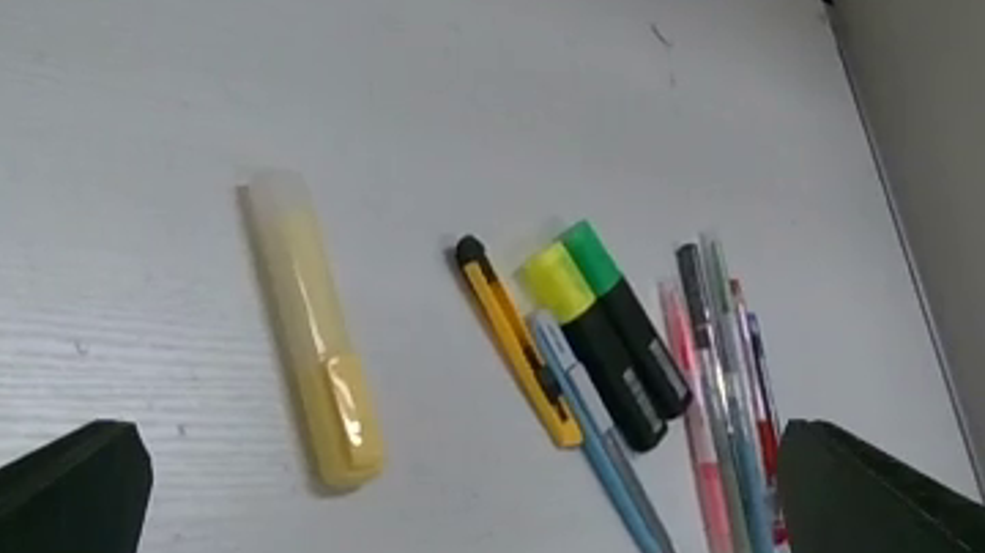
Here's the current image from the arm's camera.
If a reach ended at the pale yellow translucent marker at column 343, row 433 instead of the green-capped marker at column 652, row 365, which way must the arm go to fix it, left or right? Right
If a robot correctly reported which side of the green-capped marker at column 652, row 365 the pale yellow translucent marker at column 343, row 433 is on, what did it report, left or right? Left
